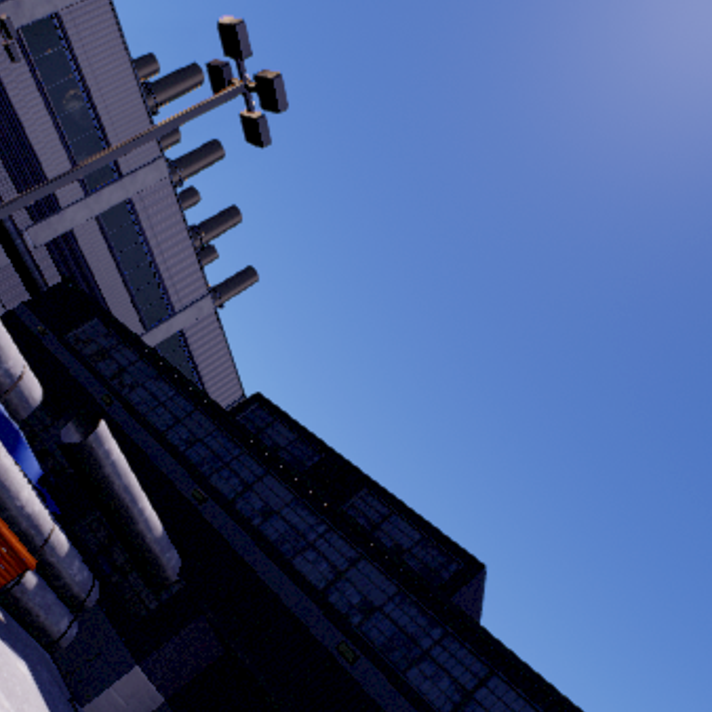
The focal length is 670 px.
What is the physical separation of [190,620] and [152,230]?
23.1m

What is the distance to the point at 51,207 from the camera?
29369 millimetres

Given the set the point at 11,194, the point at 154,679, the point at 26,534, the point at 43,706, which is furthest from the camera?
the point at 11,194

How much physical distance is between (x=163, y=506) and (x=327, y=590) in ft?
17.7

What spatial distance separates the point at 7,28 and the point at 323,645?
75.0 feet

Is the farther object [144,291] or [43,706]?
[144,291]

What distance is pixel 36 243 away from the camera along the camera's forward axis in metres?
29.3

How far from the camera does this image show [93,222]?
3105cm

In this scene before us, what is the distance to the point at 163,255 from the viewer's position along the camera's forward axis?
113 feet

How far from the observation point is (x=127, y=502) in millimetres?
14029

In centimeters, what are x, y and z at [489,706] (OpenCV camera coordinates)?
(258, 696, 1328)

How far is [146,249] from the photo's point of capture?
33.6 m

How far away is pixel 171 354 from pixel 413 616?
85.8ft

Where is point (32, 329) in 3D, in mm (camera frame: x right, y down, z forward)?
(-13005, -1057, 25594)

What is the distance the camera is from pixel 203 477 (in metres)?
18.5

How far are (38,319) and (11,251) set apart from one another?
3799 millimetres

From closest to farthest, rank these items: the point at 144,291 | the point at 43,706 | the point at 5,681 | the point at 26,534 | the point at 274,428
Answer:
the point at 5,681 → the point at 43,706 → the point at 26,534 → the point at 274,428 → the point at 144,291

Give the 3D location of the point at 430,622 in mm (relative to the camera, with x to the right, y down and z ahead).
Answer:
(1578, 5886, 14731)

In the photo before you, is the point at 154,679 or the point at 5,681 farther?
the point at 154,679

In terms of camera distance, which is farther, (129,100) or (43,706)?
(129,100)

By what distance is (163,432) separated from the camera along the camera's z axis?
2033 cm

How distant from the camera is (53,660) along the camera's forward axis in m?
14.7

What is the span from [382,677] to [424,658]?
101 centimetres
